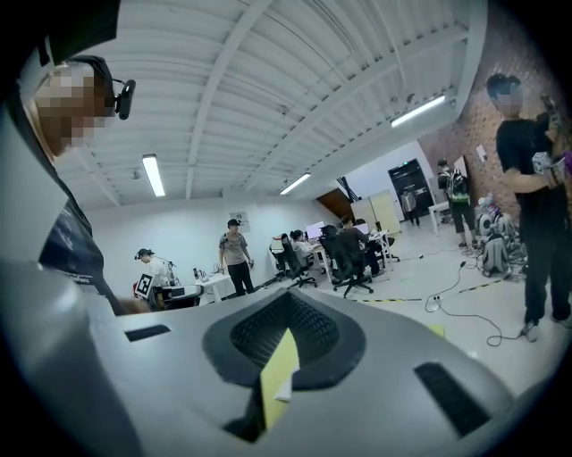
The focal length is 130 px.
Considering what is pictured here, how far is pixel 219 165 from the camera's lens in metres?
2.50

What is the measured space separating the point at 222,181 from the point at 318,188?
3.44 metres

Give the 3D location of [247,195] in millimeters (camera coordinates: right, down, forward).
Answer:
(-1247, -899, 3965)

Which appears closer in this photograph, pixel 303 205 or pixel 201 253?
pixel 201 253

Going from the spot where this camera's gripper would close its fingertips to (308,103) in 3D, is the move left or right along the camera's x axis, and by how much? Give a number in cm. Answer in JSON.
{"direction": "right", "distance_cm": 31.8}

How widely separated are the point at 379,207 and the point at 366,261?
13.363 ft

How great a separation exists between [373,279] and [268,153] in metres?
3.15

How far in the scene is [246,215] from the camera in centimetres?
373.9

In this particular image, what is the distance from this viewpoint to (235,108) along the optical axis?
4.628ft

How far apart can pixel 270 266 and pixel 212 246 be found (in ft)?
5.54

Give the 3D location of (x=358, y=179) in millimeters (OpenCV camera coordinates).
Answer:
(3805, -2404, 6586)

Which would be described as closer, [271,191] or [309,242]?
[309,242]

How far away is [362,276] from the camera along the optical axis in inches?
79.00

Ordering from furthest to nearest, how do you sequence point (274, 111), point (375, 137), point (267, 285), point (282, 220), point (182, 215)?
point (282, 220) > point (267, 285) > point (182, 215) > point (375, 137) > point (274, 111)

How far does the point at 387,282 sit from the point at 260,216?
3.54m

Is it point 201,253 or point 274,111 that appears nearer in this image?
point 274,111

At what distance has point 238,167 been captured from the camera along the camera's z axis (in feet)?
9.26

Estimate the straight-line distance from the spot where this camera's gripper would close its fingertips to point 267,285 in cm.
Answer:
380.0

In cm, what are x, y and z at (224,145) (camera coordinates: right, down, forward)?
(-111.1, -138.3, 205.0)

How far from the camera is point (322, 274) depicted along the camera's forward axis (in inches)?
125.04

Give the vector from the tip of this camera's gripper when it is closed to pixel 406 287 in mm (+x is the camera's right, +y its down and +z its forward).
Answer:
(1602, 806, 1269)

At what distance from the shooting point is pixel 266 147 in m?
2.45

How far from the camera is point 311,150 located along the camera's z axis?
2.95 metres

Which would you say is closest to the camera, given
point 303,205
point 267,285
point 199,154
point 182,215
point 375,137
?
point 199,154

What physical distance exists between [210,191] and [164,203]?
1.25 meters

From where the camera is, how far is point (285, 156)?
297.3 centimetres

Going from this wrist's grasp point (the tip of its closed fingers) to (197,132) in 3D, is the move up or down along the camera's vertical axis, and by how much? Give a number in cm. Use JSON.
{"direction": "up", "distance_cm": 124.7}
